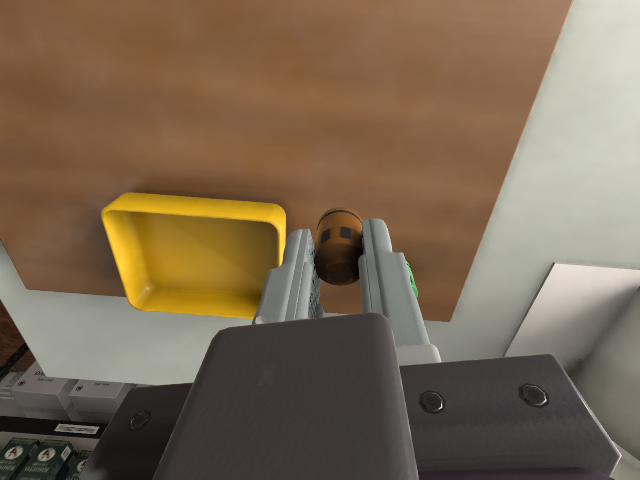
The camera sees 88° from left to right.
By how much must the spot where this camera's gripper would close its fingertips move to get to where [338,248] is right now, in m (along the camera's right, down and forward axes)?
(-0.002, -0.001, -0.017)

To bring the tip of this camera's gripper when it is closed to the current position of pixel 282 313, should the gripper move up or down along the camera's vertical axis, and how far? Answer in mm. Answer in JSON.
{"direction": "down", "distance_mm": 19}

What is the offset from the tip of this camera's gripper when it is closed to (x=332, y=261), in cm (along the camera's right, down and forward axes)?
(-0.4, 0.5, -1.7)

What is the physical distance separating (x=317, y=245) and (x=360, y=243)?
19mm

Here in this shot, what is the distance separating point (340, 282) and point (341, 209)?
0.134ft

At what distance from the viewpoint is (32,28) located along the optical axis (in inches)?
7.97

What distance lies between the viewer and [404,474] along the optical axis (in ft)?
0.113

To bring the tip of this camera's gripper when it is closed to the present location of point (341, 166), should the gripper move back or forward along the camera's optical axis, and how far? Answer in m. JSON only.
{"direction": "forward", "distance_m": 0.083}

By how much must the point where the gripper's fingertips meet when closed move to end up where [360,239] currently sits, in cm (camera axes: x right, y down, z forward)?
(0.9, -0.5, -0.8)

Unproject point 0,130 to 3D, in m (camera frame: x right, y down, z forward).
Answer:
(-0.229, -0.078, 0.237)

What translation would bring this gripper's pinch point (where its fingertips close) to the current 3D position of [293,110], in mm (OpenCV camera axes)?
(-27, -91, 64)

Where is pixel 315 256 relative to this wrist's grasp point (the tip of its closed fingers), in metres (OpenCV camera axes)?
(-0.012, 0.003, -0.013)

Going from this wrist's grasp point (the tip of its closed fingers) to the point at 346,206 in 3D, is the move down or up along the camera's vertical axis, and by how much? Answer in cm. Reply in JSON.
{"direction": "up", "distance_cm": 3.0}

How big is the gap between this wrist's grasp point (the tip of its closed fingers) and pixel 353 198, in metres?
0.104

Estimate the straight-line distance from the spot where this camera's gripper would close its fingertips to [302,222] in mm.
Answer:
113

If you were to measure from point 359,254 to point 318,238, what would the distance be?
0.074 ft

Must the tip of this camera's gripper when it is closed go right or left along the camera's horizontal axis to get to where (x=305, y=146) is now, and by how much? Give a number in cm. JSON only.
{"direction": "left", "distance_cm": 2.0}

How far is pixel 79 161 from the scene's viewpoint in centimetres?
24.7

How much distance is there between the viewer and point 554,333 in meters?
0.328

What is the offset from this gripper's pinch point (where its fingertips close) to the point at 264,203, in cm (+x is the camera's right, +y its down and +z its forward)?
(-5.2, -3.2, 9.4)
